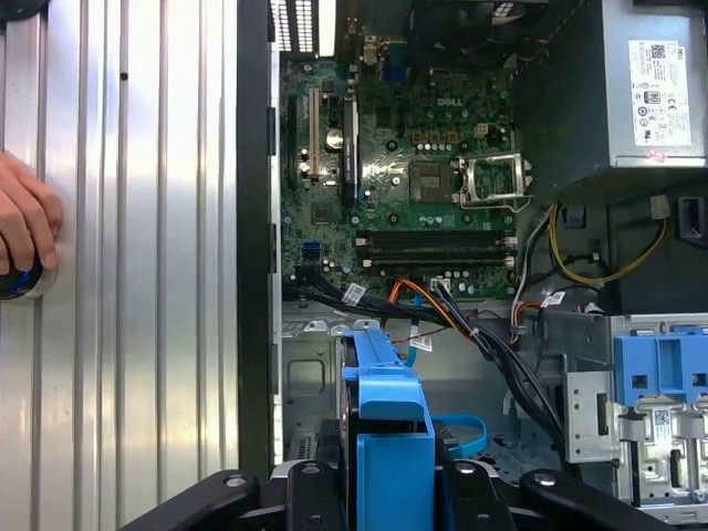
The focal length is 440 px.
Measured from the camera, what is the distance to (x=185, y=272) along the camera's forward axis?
44.2cm

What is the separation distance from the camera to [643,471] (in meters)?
0.30

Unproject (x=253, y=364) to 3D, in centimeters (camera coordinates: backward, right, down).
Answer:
(-26.9, -6.0, 5.7)

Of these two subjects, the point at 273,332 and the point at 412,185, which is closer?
the point at 273,332

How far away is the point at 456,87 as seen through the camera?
0.45m

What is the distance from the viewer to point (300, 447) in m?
0.40

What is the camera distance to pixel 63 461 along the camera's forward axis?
0.42 meters

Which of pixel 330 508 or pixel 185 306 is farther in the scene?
pixel 185 306

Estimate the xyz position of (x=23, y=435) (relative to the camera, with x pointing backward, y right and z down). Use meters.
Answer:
(-0.421, -0.319, 0.159)

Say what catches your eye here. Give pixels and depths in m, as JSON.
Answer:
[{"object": "disk", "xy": [394, 430], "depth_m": 0.117}]

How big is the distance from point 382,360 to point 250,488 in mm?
57

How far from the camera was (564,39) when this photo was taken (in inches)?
14.24

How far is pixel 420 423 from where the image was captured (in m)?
0.12

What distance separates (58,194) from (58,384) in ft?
0.62

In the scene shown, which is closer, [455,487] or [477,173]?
[455,487]

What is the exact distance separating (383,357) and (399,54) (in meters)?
0.37

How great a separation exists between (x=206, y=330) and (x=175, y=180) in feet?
0.51

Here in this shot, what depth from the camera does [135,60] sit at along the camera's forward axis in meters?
0.45
